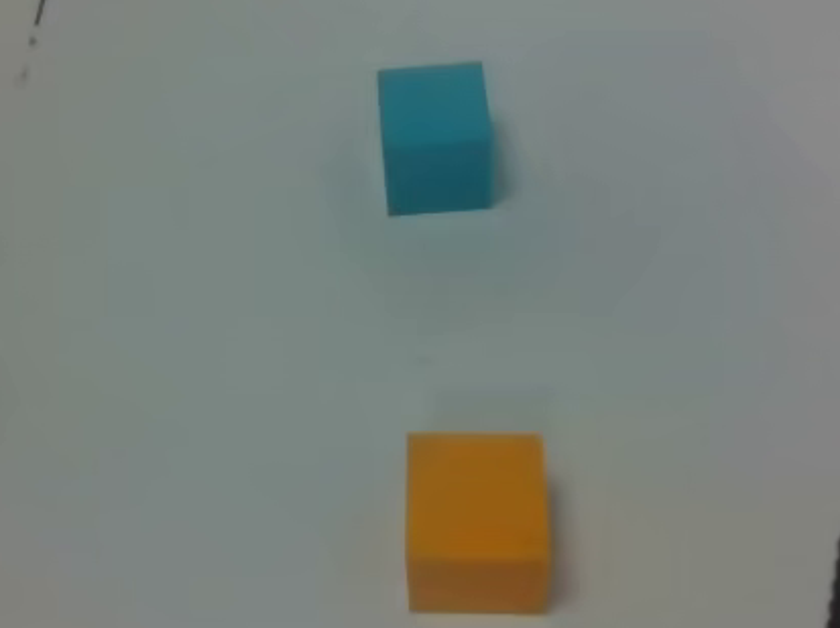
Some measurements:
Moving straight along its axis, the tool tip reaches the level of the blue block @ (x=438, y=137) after 13.0 inches.
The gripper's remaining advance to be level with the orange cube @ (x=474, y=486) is 8.0 inches.
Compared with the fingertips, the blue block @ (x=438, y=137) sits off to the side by 1.9 inches right.
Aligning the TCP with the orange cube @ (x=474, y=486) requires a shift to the right.
